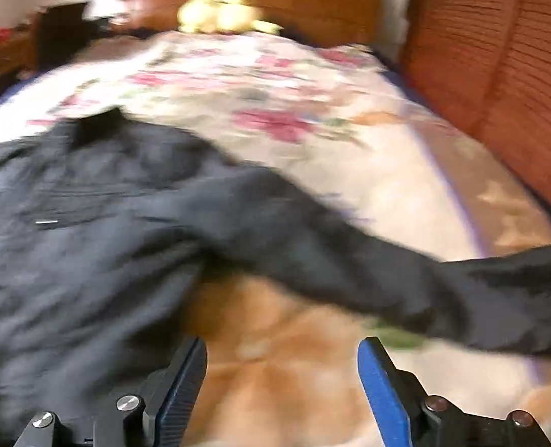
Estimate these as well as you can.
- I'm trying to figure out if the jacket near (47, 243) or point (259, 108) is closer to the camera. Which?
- the jacket near (47, 243)
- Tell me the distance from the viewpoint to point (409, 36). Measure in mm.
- 1098 mm
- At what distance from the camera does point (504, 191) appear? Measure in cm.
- 29.0 cm
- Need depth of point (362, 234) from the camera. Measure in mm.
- 232 mm
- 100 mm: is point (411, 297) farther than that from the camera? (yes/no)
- yes
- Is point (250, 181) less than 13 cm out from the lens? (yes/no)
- no
